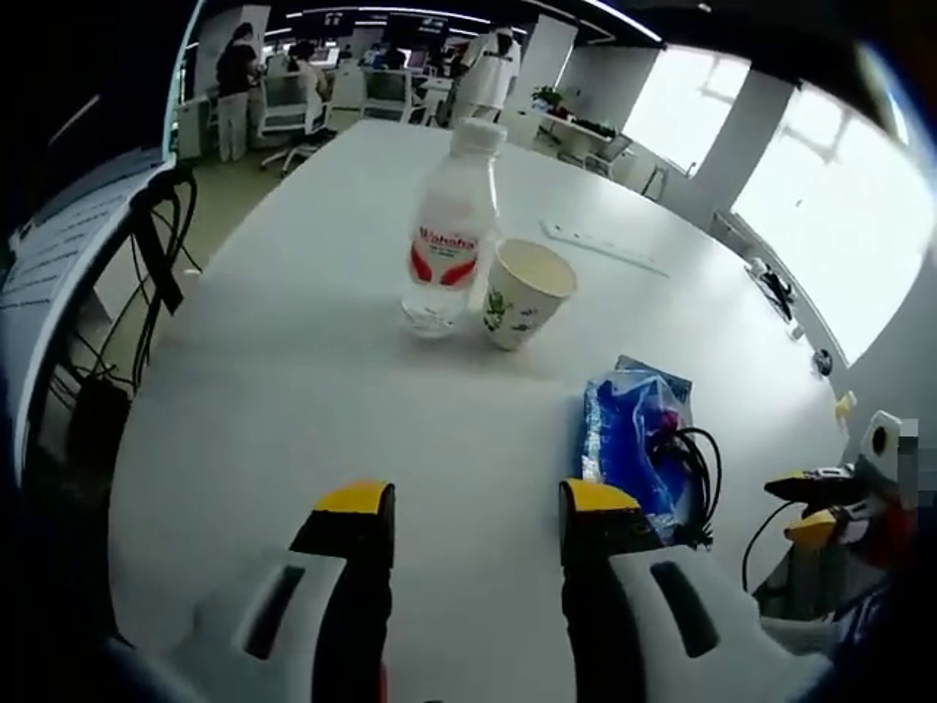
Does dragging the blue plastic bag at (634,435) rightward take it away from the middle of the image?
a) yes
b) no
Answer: a
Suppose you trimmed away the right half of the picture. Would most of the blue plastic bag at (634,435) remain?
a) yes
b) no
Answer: b
